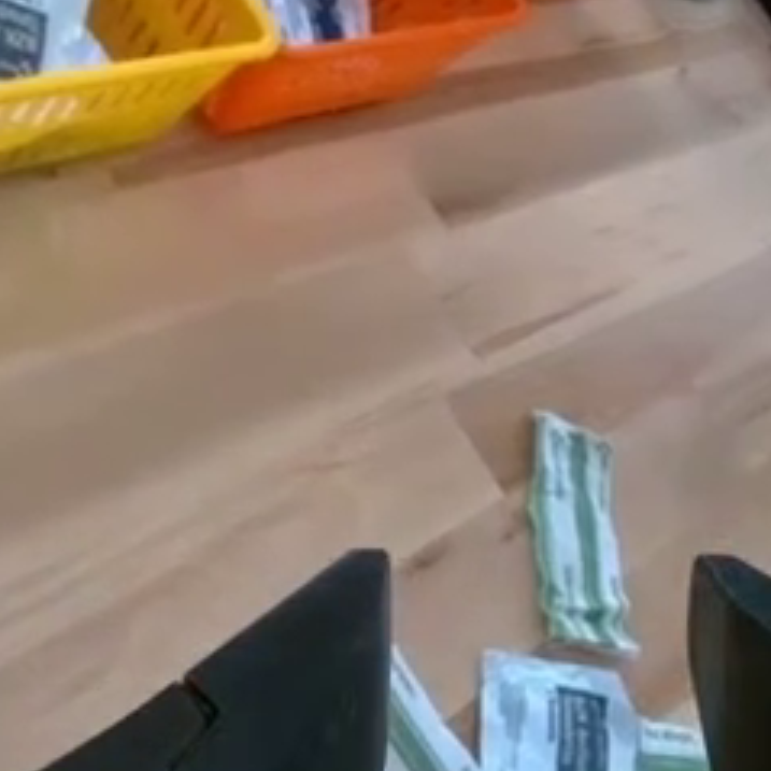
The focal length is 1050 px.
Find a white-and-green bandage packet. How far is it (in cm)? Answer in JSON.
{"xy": [582, 595], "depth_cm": 33.9}
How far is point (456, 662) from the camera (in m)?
0.30
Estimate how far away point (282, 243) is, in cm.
33.3
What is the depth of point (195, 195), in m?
0.32
